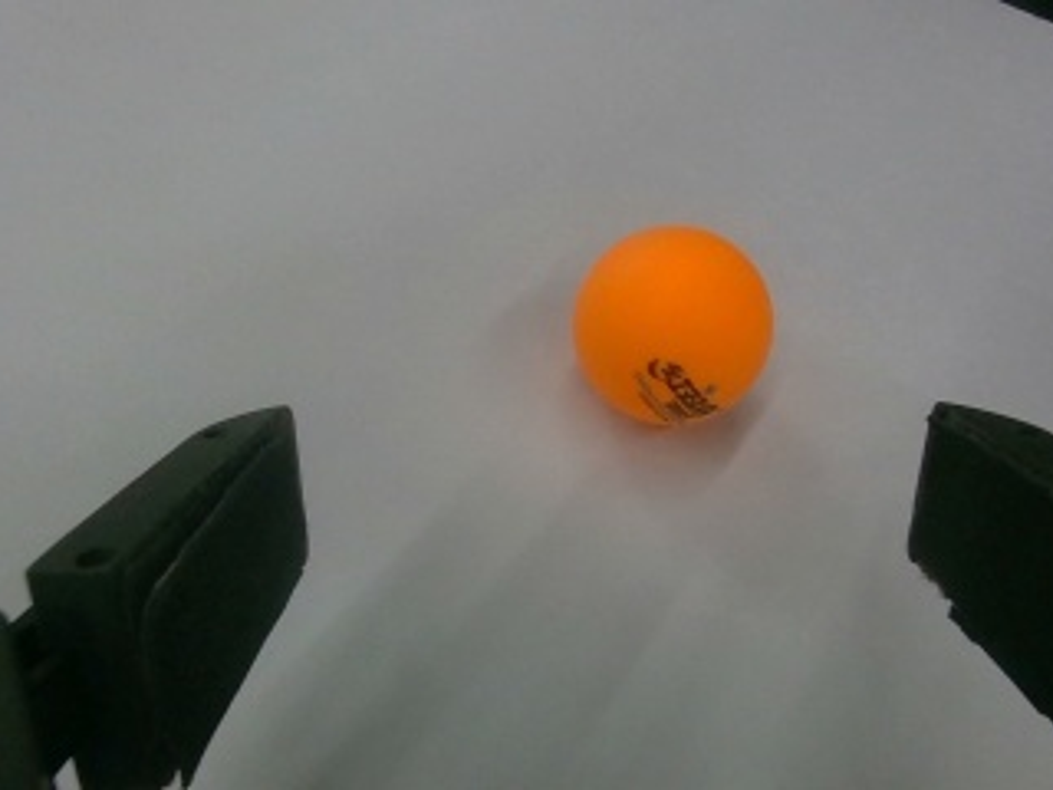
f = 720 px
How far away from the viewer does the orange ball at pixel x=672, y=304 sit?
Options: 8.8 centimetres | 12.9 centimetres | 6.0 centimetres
12.9 centimetres
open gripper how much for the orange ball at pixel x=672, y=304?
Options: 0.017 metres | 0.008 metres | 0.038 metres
0.038 metres
